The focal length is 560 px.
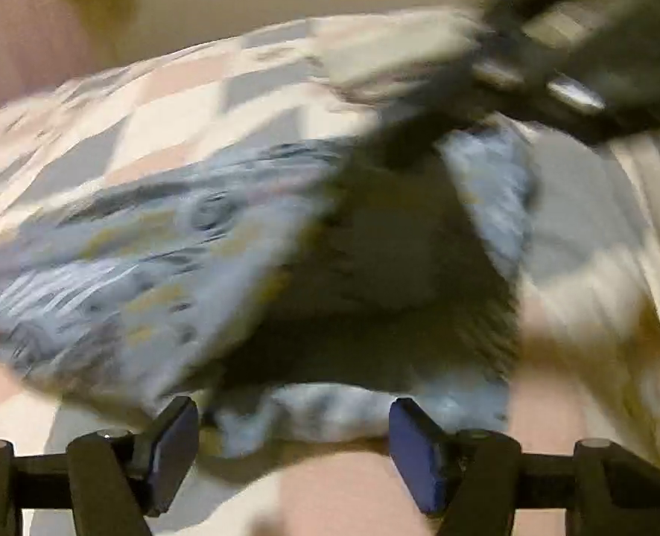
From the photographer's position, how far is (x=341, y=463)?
0.164 metres

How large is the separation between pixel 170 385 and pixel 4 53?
2195 mm

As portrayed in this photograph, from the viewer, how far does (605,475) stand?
0.082 meters

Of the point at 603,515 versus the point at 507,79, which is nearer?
the point at 603,515

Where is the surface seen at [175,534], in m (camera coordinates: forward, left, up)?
(0.155, 0.048, -0.084)

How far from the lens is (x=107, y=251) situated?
295mm

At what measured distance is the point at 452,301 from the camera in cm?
20.2

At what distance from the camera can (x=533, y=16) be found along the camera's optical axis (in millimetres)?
117

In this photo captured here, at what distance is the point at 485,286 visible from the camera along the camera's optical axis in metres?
0.202

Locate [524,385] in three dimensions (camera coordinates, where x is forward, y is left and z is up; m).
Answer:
(0.170, -0.064, -0.038)

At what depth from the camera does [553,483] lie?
0.292 ft

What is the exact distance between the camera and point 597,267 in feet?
0.685

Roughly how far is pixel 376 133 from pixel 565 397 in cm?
10.1

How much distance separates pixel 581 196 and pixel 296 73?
0.454 meters

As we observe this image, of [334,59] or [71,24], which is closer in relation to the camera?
[334,59]

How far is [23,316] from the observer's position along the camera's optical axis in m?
0.258

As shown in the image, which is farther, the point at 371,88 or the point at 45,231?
the point at 371,88

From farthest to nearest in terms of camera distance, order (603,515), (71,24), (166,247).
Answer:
(71,24), (166,247), (603,515)

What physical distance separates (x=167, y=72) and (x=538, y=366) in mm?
700

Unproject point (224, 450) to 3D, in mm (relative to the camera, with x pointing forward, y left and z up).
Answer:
(173, 34, -60)

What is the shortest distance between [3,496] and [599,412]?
16.3 cm

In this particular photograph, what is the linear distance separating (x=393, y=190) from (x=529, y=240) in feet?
0.312

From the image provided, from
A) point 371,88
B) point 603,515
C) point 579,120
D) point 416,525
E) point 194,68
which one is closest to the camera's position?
point 603,515
